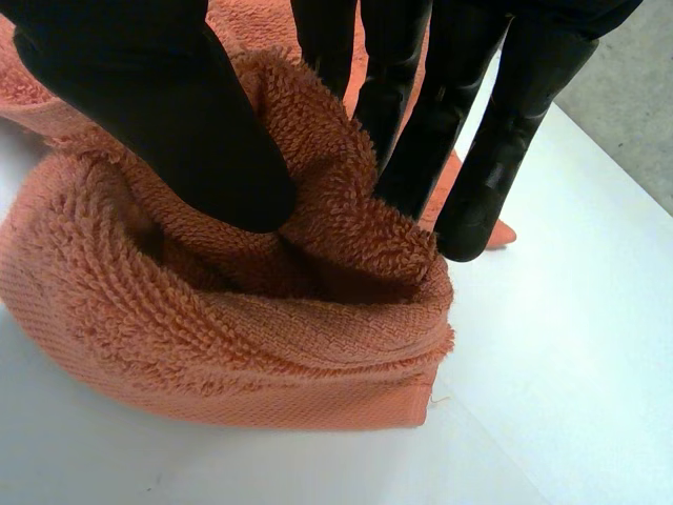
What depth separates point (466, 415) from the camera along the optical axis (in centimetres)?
15.9

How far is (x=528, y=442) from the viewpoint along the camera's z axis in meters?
0.168

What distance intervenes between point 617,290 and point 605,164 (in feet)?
0.958

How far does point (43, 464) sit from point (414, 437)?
0.352 feet

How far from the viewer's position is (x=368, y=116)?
0.137 m

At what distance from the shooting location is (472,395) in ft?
0.546

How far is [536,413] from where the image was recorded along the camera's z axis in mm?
179

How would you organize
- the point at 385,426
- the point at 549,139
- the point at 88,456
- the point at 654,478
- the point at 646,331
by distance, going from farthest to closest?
1. the point at 549,139
2. the point at 646,331
3. the point at 654,478
4. the point at 385,426
5. the point at 88,456

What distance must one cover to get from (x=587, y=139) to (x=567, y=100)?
0.205 feet

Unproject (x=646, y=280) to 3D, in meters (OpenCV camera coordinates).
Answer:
(0.255, 0.025, 0.333)

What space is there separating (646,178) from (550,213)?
0.350 metres

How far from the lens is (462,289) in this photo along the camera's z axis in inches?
7.93

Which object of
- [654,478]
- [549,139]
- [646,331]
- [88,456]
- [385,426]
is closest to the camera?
[88,456]

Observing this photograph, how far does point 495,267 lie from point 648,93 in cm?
46.1

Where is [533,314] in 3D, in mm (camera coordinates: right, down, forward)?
(107, 34, 219)

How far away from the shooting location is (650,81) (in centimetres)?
50.4

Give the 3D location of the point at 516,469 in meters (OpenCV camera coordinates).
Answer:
(0.070, 0.084, 0.157)

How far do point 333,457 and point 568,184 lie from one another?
13.77 inches

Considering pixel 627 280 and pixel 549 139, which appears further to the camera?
pixel 549 139

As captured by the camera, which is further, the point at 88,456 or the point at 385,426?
the point at 385,426

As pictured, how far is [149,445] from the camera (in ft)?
0.341

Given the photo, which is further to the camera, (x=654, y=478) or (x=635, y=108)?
(x=635, y=108)

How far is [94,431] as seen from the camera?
10.0 centimetres
